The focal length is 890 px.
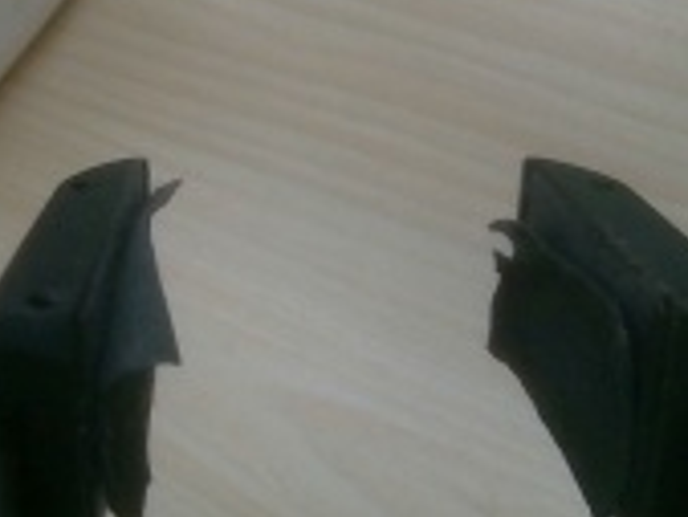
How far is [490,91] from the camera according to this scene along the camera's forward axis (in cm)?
26.2

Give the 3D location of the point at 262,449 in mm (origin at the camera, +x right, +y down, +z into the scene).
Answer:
(-21, 47, 222)

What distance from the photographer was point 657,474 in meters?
0.078

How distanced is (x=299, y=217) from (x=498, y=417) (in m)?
0.075

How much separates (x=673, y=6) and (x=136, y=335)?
0.777 feet

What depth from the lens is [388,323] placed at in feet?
0.767

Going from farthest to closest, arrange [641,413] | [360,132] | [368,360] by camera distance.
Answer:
[360,132] → [368,360] → [641,413]

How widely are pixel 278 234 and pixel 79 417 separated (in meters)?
0.178

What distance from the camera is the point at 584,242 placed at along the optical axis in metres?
0.087

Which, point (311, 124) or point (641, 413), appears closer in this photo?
point (641, 413)

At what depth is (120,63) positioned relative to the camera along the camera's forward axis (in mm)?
277

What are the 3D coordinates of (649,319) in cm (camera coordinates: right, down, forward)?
(2.5, 0.5, 7.7)

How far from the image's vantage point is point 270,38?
27.7 cm

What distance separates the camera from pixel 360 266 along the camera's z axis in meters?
0.241

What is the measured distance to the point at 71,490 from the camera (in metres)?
0.072

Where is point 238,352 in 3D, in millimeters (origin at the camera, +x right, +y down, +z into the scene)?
(-28, 24, 234)

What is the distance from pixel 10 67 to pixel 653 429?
0.255 m

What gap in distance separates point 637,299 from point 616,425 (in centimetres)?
1.1

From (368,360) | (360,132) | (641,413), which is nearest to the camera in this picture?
(641,413)

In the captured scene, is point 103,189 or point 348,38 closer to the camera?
point 103,189

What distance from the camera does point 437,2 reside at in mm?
277

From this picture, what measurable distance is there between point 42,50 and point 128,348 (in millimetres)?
232

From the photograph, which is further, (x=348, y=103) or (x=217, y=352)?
(x=348, y=103)
